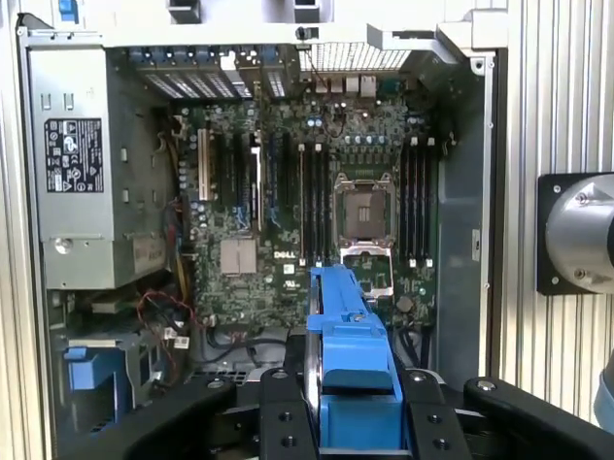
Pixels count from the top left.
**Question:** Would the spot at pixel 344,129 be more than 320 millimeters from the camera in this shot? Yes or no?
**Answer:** yes

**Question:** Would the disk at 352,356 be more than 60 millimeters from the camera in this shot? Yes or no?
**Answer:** yes

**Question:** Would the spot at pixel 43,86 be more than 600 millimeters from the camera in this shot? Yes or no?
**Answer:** no

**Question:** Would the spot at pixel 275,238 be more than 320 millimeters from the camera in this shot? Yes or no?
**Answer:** yes

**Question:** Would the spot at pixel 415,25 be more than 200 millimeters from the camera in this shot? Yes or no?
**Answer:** yes

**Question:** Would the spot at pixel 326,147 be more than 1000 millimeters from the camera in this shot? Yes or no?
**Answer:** no

